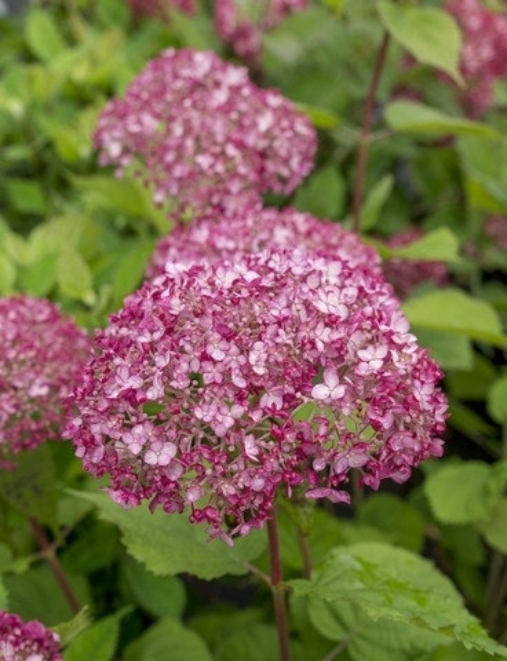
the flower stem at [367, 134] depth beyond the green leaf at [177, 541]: 23.4 cm
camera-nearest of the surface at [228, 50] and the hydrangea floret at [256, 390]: the hydrangea floret at [256, 390]
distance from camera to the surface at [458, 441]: 115.7 cm
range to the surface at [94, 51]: 110.0 cm
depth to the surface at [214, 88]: 81.1 cm
